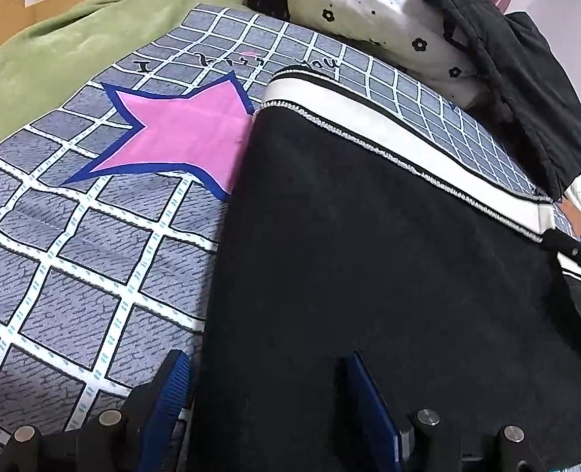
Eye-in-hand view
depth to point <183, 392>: 9.2 cm
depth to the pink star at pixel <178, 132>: 19.1 cm
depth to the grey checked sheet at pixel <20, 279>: 9.4 cm
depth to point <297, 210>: 14.5 cm
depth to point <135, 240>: 13.0 cm
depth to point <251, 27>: 34.2 cm
